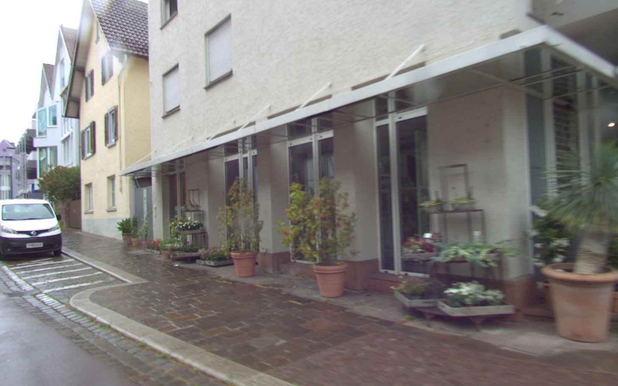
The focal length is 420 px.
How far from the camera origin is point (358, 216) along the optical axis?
6.56 meters

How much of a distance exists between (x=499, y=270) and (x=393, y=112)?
2573mm

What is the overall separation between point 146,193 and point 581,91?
13.2 m

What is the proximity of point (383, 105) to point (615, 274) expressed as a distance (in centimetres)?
365

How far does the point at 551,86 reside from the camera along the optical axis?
5.59 meters

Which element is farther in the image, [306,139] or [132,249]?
[132,249]

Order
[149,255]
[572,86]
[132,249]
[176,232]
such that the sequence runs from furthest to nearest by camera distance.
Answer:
[132,249] → [149,255] → [176,232] → [572,86]

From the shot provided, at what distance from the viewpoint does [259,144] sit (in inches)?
340

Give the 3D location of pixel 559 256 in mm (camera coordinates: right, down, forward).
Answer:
(2724, 680, 4770)

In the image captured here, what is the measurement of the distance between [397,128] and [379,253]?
1919mm

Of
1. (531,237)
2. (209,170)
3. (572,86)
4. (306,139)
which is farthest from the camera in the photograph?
(209,170)

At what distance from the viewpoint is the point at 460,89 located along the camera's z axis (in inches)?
208

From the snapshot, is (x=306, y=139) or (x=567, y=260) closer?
(x=567, y=260)

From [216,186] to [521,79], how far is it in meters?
7.43

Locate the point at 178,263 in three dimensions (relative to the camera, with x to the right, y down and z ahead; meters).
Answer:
(-3.33, 1.74, 10.58)

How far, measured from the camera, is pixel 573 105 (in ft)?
19.6

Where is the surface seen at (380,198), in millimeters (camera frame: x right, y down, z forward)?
(1130, 92, 6834)

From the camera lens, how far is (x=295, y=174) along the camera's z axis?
884 centimetres

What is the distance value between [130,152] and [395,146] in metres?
13.2

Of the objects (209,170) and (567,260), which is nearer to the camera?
(567,260)

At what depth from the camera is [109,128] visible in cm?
1820

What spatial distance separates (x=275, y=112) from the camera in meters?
8.21

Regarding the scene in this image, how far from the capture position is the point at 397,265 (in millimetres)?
6395
